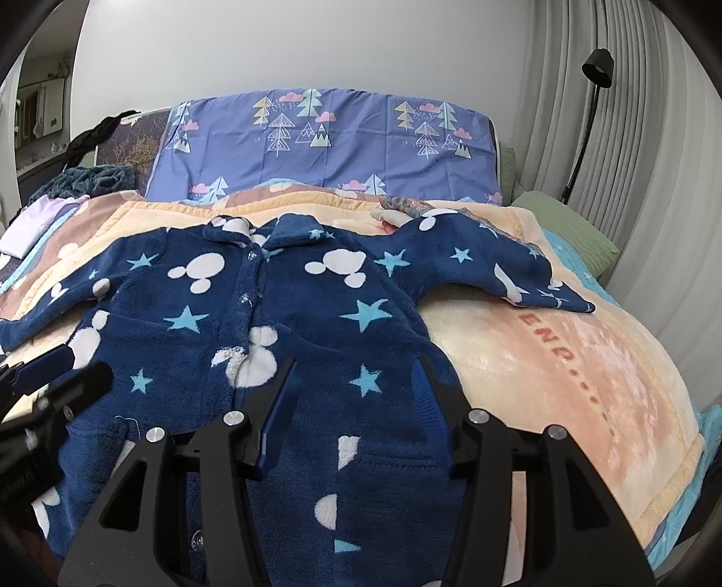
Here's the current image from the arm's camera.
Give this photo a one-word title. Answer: Bedroom
which one closer to camera, the peach blanket near (542, 361) or the green pillow near (568, 226)? Answer: the peach blanket
Which is closer: point (516, 193), point (325, 256)? Answer: point (325, 256)
From this vantage point, how far off is point (385, 86)? Answer: about 97.6cm
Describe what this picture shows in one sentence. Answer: A dark blue fleecy garment with blue stars and white mouse-head shapes is spread out on a bed with a peach blanket, with black gripper jaws in the foreground.
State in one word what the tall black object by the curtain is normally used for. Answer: Lighting
